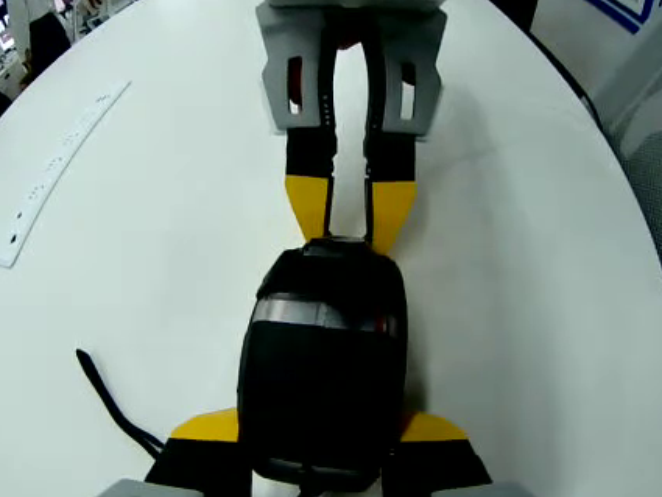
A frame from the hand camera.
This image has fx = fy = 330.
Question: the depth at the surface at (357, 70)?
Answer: Maybe 30.2 centimeters.

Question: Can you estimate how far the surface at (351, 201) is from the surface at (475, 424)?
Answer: Roughly 15.0 centimeters.

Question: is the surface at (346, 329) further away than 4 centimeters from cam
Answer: yes

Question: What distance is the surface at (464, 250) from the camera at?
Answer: Its depth is about 18.6 centimeters.

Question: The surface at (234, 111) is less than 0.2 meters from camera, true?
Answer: no

